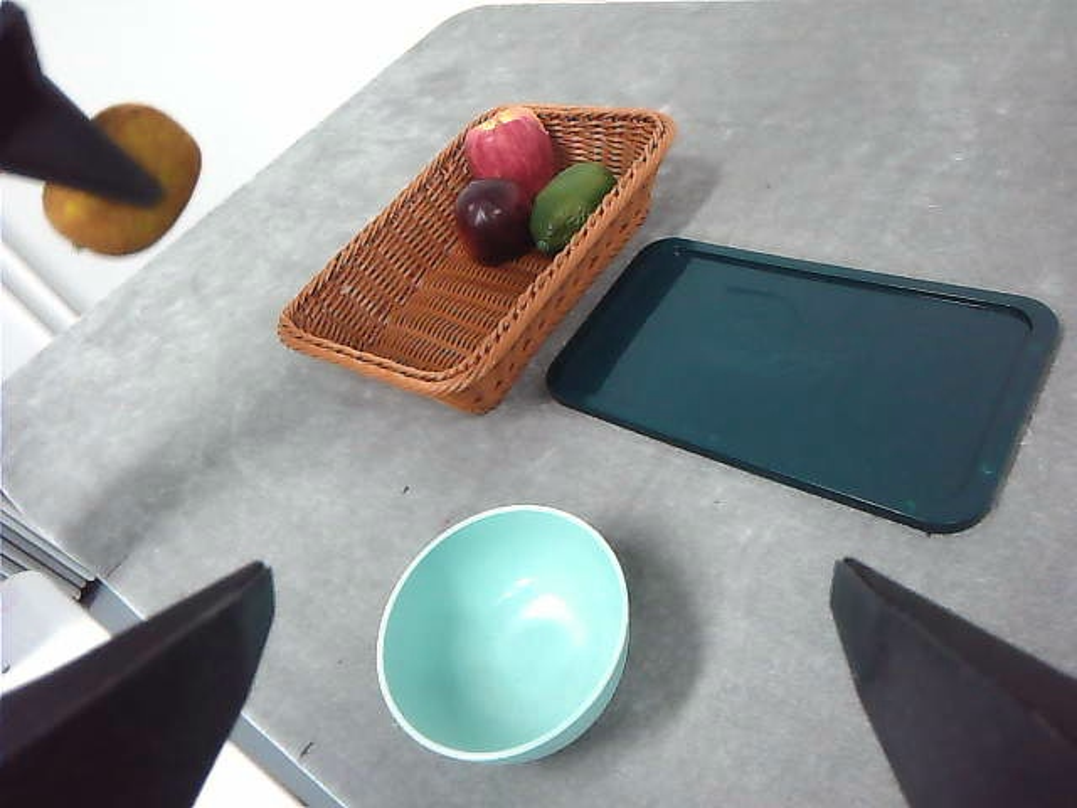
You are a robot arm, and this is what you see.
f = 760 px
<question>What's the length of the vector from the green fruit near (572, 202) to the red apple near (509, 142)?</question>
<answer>9.0cm</answer>
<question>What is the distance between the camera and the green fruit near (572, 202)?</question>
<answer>53.4cm</answer>
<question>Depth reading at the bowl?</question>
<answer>38.8cm</answer>
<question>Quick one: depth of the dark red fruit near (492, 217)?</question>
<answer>55.2cm</answer>
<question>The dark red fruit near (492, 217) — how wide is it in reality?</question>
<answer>5.4cm</answer>
